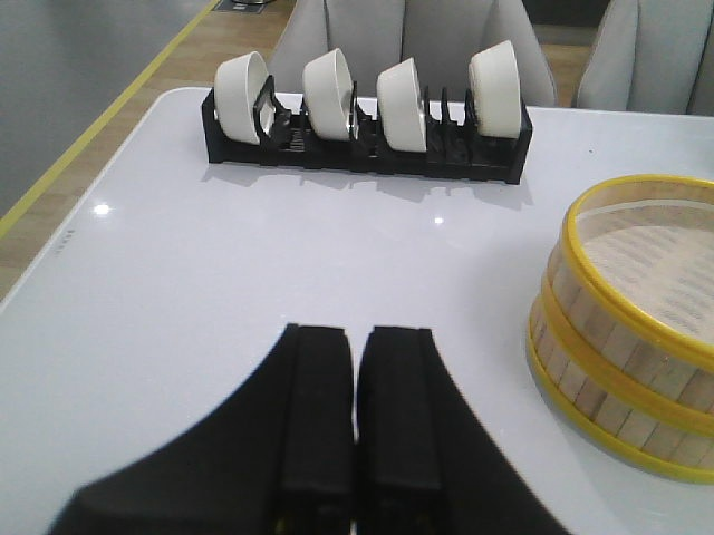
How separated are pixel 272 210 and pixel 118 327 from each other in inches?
8.60

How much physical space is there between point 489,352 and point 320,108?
360mm

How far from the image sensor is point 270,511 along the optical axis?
65 mm

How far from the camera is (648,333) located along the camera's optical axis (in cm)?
35.0

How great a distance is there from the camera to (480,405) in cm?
45.0

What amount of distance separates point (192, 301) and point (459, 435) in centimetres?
47.6

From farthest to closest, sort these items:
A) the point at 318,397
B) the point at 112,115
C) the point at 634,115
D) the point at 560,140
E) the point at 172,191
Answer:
1. the point at 112,115
2. the point at 634,115
3. the point at 560,140
4. the point at 172,191
5. the point at 318,397

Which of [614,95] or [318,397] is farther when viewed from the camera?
[614,95]

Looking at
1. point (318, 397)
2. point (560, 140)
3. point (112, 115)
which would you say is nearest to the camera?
point (318, 397)

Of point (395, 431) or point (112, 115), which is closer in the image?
point (395, 431)

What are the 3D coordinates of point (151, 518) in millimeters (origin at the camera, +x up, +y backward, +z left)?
(-30, -60, 23)

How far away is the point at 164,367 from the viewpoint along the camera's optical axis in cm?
46.6

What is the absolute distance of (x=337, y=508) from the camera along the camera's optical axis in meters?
0.07

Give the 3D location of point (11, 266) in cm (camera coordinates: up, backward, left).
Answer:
(-7.4, -167.9, 105.4)

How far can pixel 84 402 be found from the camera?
17.20 inches

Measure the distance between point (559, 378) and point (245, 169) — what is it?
17.87 inches

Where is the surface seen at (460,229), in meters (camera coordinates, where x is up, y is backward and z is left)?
(0.016, -0.629, -0.118)

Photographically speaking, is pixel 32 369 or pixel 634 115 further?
pixel 634 115

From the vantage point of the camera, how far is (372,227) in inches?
24.60

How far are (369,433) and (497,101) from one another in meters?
0.62

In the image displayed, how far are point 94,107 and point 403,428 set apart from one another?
107.69 inches

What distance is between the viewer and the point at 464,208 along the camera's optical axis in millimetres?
660

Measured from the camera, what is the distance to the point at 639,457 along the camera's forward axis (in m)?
0.41
